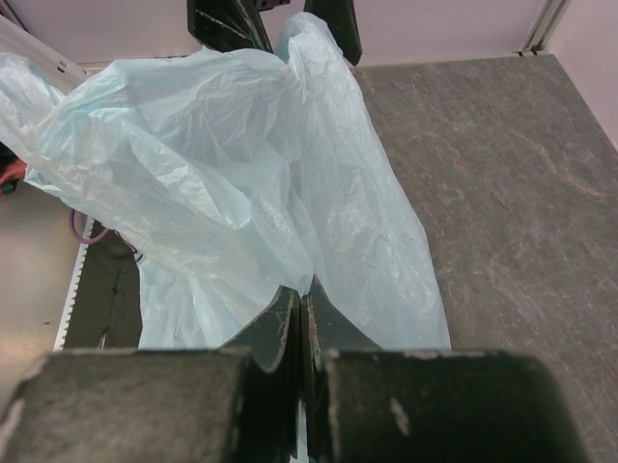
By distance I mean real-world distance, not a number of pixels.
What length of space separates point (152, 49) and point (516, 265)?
780 millimetres

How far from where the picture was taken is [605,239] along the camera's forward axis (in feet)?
1.758

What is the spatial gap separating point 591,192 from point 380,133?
339 mm

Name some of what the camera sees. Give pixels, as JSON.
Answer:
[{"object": "bag", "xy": [241, 183]}]

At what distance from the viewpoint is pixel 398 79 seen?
721mm

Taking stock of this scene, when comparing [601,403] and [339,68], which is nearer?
[339,68]

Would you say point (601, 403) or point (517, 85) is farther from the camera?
point (517, 85)

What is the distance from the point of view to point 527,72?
71.7 cm

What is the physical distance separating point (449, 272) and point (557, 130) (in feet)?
1.145

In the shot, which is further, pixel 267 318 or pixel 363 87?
pixel 363 87

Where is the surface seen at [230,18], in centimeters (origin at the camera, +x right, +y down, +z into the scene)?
(-5.5, -15.4, 26.9)

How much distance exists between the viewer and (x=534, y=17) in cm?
75.6

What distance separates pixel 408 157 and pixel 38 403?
0.637m

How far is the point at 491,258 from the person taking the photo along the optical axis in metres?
0.528

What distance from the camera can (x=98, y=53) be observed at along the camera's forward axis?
764mm

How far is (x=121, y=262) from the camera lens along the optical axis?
543 millimetres

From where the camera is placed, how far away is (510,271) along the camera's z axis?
51.7cm

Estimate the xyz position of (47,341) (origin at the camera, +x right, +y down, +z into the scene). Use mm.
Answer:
(-342, 144, 492)
